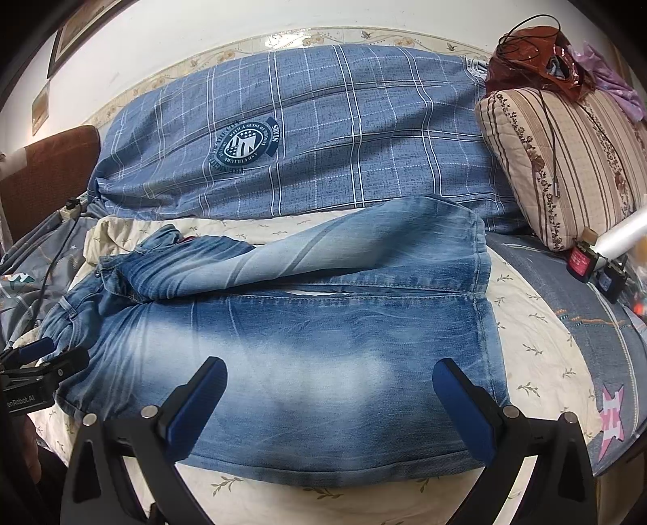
> Say which is more distant from the camera: the spot at pixel 299,364 or the spot at pixel 338,150.
The spot at pixel 338,150
> For this image, determine the depth of the bed @ 534,335. No need to be exact.
19 centimeters
> Estimate the distance that separates the spot at pixel 180,272 and the bed @ 534,335. No need to be exact.
40 centimeters
> What is the depth value of the spot at pixel 274,256? No need to be exact.
24 centimeters
> please estimate depth for the spot at pixel 180,272
No need to be exact.
25 centimeters
> Depth estimate for the spot at pixel 375,347, please. No need to be exact.
19 centimeters
